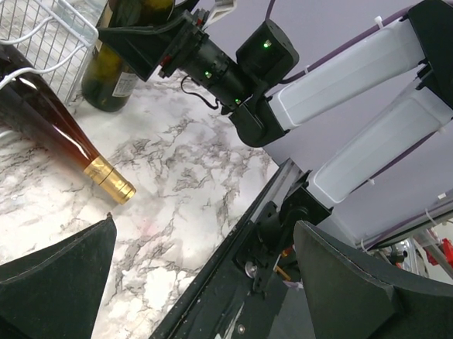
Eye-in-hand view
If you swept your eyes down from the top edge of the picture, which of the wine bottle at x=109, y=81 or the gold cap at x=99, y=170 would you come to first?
the wine bottle
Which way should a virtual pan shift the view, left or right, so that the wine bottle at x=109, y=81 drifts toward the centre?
left
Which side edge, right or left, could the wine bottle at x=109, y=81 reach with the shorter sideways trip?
left
